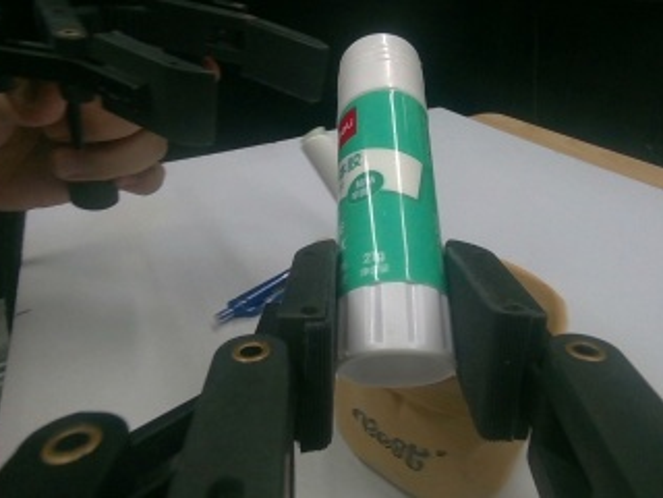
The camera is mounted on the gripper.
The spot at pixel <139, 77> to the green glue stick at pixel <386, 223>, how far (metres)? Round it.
I'd say 0.09 metres.
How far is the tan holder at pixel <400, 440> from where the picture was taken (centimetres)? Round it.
Maybe 16 centimetres.
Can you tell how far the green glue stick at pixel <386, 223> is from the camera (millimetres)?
The green glue stick at pixel <386, 223> sits about 94 millimetres away.
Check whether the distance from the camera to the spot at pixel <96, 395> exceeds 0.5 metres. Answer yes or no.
No.
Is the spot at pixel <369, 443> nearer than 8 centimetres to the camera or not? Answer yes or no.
No.
